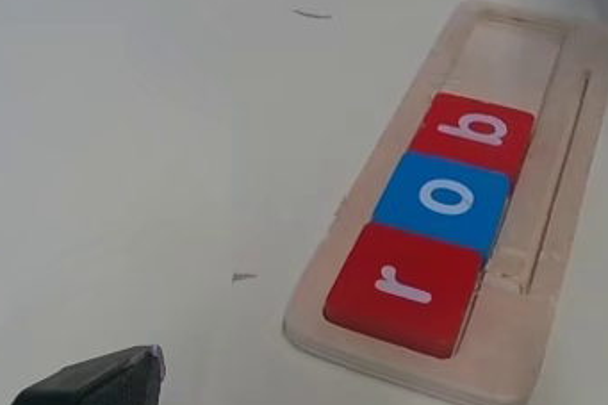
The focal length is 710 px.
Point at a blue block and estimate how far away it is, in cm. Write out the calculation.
Location: (439, 198)
Edge pixels: (391, 180), (500, 219)
Apparent size = √((500 - 391)² + (219 - 180)²) = 116 px
Actual size ≈ 2.9 cm
Depth = focal length · actual size / apparent size = 710 · 2.9 / 116 = 17.8 cm
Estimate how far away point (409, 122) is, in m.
0.208
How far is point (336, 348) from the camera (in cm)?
15.1
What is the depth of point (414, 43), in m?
0.245
